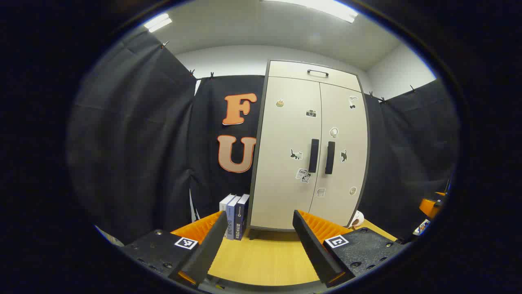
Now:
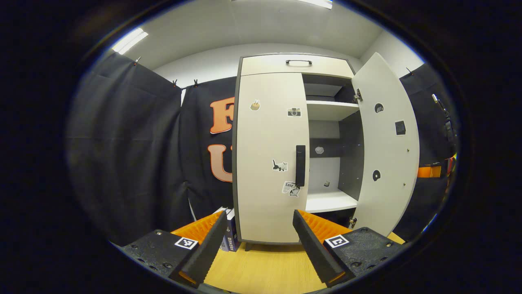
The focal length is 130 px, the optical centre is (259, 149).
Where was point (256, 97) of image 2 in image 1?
[281, 97]
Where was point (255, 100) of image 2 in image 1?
[280, 99]
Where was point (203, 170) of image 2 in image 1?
[208, 160]
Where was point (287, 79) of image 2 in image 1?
[307, 85]
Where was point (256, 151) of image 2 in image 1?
[277, 141]
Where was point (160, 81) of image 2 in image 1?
[181, 68]
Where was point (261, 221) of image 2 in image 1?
[273, 206]
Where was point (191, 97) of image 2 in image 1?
[205, 88]
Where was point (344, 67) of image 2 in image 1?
[354, 81]
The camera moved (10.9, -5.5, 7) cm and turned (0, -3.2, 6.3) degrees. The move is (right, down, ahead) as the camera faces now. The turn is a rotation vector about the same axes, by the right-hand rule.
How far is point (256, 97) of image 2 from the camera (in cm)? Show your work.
In image 1: (281, 97)
Lens distortion: too large to triangulate
Estimated depth: about 45.7 cm
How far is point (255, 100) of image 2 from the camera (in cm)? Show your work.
In image 1: (280, 99)
Lens distortion: too large to triangulate
Estimated depth: about 45.7 cm
